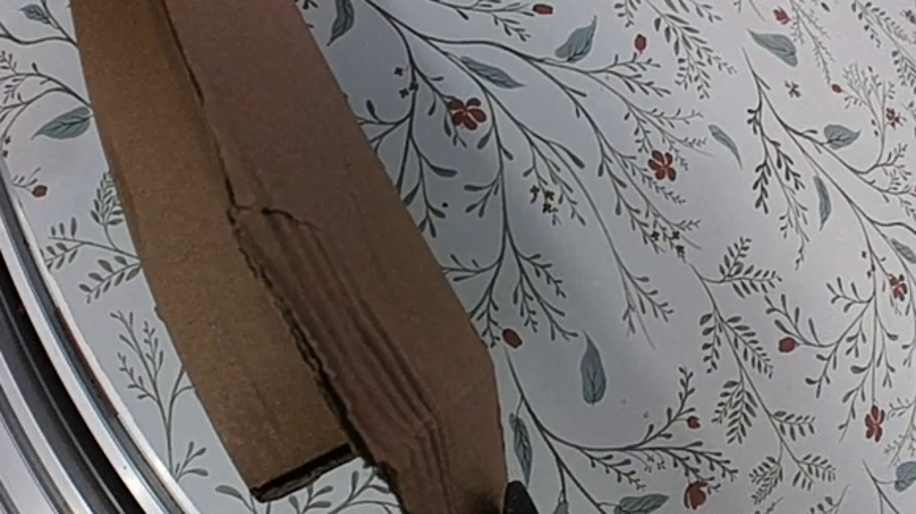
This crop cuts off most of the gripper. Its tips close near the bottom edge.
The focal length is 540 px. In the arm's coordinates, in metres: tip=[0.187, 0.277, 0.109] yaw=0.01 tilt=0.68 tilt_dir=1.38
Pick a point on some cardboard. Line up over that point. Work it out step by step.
Cardboard: at (323, 332)
Going straight down, the gripper lands at: (474, 504)
Error right in the image ≈ -0.025 m
Error up in the image ≈ 0.032 m
Image right, in the arm's axes = (cos(yaw), sin(yaw)) = (cos(0.01), sin(0.01)) = (1.000, 0.010)
Image up, in the arm's axes = (-sin(yaw), cos(yaw)) = (-0.010, 1.000)
Move = error right × image right + error up × image up = -0.025 × (1.000, 0.010) + 0.032 × (-0.010, 1.000) = (-0.025, 0.032) m
Target = tip + move = (0.187, 0.277) + (-0.025, 0.032) = (0.162, 0.309) m
Distance to move = √((-0.025)² + 0.032²) = 0.041 m
Lined up already (within 0.02 m)? 0.041 ≥ 0.02, so no
